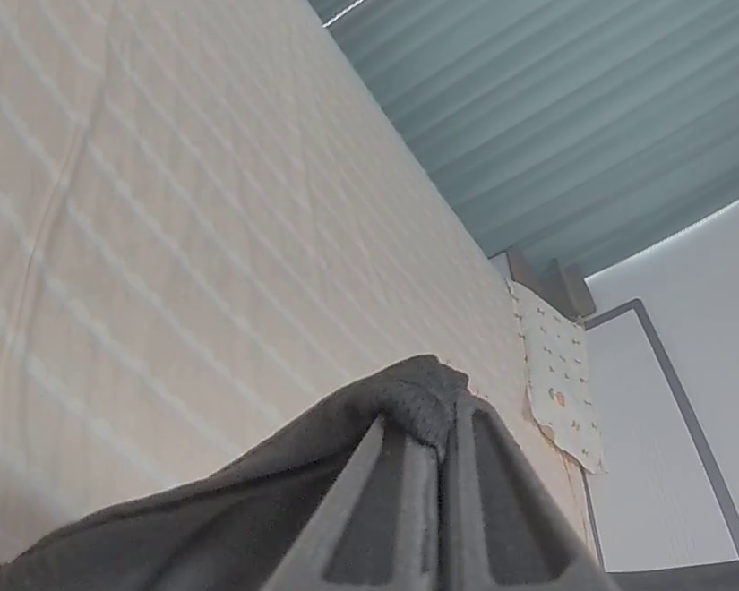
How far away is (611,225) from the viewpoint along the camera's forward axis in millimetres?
2003

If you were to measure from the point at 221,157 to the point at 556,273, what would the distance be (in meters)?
1.89

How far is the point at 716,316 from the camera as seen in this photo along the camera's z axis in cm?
155.6

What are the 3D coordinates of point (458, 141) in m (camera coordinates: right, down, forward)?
(0.367, -0.637, 1.847)

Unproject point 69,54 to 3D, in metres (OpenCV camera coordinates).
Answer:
(-0.398, -0.279, 0.494)

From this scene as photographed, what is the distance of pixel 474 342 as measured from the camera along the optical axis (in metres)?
1.29

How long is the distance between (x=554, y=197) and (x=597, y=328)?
0.61 metres

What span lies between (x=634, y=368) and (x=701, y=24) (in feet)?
4.63

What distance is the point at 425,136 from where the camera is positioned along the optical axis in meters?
1.85

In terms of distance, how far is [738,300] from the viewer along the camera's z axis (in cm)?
152.0

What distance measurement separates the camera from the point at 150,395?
47.4cm

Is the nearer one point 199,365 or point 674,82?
point 199,365

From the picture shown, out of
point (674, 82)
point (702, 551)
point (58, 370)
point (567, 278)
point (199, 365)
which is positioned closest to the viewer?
point (58, 370)

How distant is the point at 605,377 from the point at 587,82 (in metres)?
1.19

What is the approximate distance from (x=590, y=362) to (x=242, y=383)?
1.64 m

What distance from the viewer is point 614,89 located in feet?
5.19

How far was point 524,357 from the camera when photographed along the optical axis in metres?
1.58

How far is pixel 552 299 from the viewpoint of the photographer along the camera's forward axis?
2154 mm

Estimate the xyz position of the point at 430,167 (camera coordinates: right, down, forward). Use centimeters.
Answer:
(25.8, -54.7, 194.4)

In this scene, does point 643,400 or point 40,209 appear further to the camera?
point 643,400

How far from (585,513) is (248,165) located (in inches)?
56.65

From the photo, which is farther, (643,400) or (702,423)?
(643,400)

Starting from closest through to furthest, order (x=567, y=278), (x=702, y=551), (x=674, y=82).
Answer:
(x=702, y=551) < (x=674, y=82) < (x=567, y=278)
